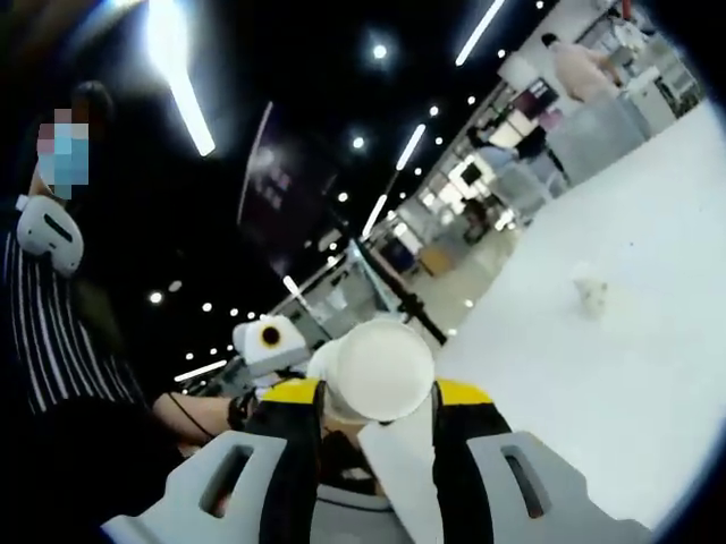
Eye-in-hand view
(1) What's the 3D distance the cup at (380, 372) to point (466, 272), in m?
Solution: ~4.453 m
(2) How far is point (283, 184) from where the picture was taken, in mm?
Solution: Looks like 646 mm.
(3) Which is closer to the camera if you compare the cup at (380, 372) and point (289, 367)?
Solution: Closer: the cup at (380, 372)
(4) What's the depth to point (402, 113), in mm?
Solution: About 3448 mm from the camera.
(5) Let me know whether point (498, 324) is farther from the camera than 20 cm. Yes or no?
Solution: Yes
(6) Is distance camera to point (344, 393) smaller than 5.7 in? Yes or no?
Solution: Yes
